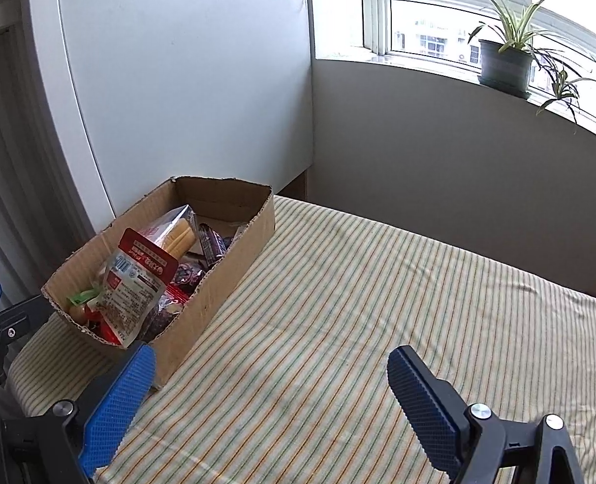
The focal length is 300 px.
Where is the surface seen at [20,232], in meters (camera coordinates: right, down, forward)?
(-0.422, -0.024, 0.318)

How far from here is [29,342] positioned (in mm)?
237

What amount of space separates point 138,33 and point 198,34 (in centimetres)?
10.1

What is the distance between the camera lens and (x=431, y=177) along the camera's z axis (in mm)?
704

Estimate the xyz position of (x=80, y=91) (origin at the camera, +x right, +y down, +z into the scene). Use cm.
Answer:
(-23.4, -17.5, 24.1)

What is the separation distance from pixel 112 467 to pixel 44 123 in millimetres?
354

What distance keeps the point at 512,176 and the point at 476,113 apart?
169mm

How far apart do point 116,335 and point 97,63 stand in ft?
0.98

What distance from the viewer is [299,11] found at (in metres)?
0.50

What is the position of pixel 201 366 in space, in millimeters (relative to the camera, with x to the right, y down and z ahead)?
(-87, 114, 251)

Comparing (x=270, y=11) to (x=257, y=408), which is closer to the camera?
(x=257, y=408)

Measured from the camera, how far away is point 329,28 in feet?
2.02

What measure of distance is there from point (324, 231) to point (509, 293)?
0.898 feet

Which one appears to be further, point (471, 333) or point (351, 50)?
point (351, 50)

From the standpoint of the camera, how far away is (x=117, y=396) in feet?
0.23

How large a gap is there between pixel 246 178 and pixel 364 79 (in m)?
0.39

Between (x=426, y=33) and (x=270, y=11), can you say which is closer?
(x=270, y=11)

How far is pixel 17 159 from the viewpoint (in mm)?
278

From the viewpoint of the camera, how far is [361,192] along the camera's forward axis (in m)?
0.84

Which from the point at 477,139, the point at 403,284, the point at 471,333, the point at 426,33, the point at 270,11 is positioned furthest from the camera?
the point at 426,33

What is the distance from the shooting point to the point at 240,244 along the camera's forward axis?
0.29m

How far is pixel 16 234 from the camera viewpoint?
1.029ft

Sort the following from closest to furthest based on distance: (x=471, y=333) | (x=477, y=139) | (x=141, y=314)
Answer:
(x=141, y=314), (x=471, y=333), (x=477, y=139)
